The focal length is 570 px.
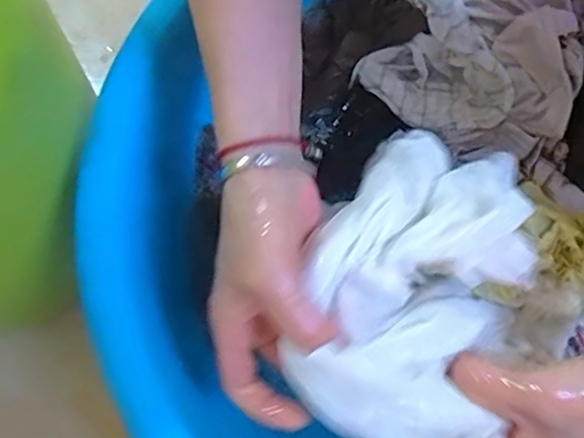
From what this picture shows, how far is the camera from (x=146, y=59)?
1.200 feet

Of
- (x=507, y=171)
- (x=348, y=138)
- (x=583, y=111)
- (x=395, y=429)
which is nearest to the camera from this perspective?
(x=395, y=429)

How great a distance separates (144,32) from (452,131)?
0.778 feet

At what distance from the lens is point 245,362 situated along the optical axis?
309mm

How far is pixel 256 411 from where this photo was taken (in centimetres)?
30.9

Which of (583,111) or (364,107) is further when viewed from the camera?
(364,107)

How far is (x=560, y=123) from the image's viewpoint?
39.4 centimetres

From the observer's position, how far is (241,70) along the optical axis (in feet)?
0.969

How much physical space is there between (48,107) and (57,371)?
24.4 cm

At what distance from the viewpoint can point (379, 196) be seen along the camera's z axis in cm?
31.4

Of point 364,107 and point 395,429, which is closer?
point 395,429

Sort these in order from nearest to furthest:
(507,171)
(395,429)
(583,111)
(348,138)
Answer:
(395,429), (507,171), (583,111), (348,138)

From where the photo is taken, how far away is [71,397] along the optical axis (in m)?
0.462

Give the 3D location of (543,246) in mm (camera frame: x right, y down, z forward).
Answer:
(157, 17, 362)

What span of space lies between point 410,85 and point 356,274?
20.9 cm

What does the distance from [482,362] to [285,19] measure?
0.216 m

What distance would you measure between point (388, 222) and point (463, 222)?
0.133 ft

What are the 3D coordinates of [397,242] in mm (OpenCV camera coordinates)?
(56, 12, 307)

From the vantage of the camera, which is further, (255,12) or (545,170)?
(545,170)

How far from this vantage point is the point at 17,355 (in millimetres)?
459

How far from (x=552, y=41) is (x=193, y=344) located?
0.315 metres

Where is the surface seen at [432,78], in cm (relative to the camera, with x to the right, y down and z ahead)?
(10.9, -10.8, 45.0)

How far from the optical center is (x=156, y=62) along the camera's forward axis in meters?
0.368
